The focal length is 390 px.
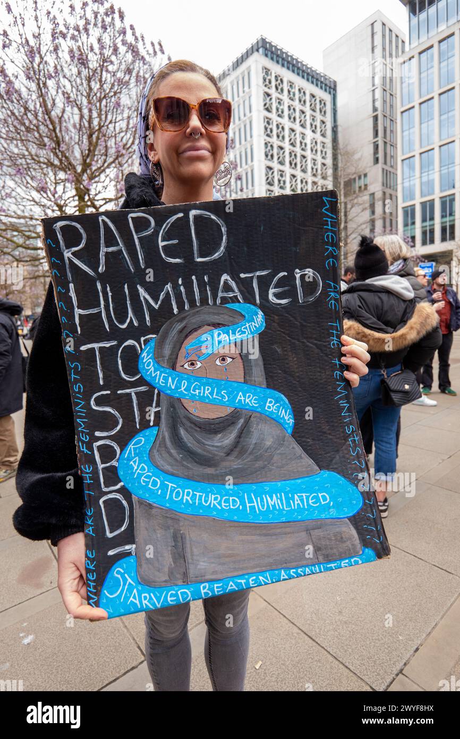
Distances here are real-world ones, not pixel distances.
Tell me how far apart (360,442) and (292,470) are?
0.19 m

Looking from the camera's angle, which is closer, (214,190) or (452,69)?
(214,190)

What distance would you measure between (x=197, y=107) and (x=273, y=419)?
0.91m

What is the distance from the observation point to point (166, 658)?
1.24 metres

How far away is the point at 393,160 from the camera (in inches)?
1909

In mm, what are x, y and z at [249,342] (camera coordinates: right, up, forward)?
(49, 67, 969)

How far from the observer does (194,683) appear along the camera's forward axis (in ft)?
5.55

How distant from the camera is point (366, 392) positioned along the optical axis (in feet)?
9.33

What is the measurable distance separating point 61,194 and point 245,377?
7.90 meters

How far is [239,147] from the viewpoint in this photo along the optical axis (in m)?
49.6

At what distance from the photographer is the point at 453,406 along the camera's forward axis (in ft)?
19.4

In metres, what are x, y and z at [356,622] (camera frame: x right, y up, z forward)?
(0.64, -1.29, 2.00)

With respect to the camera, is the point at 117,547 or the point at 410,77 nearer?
the point at 117,547

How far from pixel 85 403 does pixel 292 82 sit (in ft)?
196

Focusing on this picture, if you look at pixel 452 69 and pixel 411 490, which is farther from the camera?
pixel 452 69

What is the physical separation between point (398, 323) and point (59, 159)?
267 inches

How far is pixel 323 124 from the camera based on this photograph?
165ft

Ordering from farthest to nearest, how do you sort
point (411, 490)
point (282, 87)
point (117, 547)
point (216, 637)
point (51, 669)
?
point (282, 87), point (411, 490), point (51, 669), point (216, 637), point (117, 547)

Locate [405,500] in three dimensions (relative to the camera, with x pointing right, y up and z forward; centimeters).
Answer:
(145, -108, 324)

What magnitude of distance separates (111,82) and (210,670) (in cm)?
819

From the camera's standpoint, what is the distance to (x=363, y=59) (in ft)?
123

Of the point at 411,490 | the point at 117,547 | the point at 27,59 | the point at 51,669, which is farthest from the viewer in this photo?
the point at 27,59
